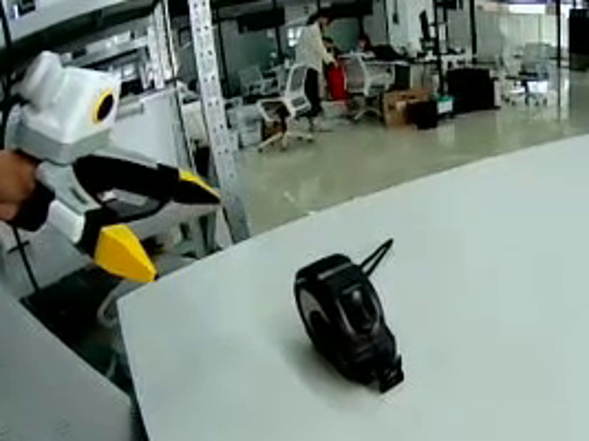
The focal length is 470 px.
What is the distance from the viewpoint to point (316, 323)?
1.247ft

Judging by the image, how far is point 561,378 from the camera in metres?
0.296

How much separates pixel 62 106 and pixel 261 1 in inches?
257.89

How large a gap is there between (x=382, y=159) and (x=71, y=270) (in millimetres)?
3218

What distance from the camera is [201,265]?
643 millimetres

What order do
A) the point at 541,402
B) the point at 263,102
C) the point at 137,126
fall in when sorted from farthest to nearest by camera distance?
the point at 263,102, the point at 137,126, the point at 541,402

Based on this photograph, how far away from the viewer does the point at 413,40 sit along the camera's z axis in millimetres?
5802

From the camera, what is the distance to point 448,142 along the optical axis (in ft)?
13.569

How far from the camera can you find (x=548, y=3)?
17.418 feet

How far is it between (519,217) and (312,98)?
512.4cm

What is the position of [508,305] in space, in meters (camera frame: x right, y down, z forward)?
(0.202, 0.078, 0.403)

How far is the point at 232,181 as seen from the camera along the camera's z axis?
1146 mm

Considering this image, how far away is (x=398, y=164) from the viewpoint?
369.8 centimetres

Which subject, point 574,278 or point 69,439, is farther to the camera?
point 574,278

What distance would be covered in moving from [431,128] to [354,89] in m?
1.321

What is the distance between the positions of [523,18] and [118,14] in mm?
5928

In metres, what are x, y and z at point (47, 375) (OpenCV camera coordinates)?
(-0.201, 0.103, 0.315)

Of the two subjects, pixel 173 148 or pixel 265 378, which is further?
pixel 173 148

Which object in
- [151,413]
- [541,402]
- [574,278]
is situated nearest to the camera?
[541,402]

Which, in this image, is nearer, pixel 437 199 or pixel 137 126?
pixel 437 199

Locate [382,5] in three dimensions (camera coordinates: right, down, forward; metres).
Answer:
(1.015, -3.076, 6.062)

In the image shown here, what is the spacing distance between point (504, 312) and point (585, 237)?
20.5cm

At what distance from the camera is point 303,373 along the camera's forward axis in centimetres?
38.0
